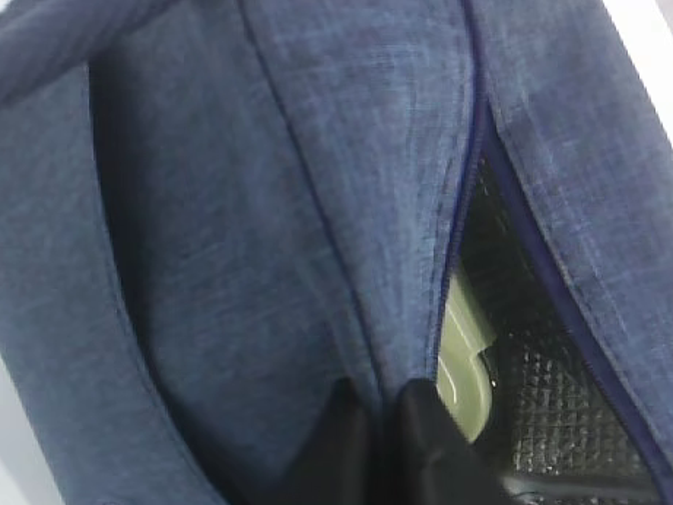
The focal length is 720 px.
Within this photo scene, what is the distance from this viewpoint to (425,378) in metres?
0.108

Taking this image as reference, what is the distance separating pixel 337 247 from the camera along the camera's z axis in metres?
0.102

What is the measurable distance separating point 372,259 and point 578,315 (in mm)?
59

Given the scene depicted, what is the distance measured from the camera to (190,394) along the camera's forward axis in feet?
0.453

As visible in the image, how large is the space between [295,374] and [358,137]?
0.136ft

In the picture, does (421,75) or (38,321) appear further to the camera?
(38,321)

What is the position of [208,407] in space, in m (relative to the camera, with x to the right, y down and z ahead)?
(-0.024, 0.029, 0.136)

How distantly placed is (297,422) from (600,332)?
64 millimetres

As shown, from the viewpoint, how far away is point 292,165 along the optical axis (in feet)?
0.338

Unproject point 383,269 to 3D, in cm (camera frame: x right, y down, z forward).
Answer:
(0.7, 0.2, 10.3)

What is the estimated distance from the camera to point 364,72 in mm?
104

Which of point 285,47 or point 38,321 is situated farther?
point 38,321

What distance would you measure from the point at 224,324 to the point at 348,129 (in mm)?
45

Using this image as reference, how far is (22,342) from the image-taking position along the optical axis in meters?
0.171

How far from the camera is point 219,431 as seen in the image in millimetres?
136

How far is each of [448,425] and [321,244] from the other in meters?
0.031

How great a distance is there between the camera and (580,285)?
0.463 feet

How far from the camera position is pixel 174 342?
0.137 meters

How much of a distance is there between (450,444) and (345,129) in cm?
4.6

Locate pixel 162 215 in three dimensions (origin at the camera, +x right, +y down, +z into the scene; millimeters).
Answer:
(-31, -7, 130)
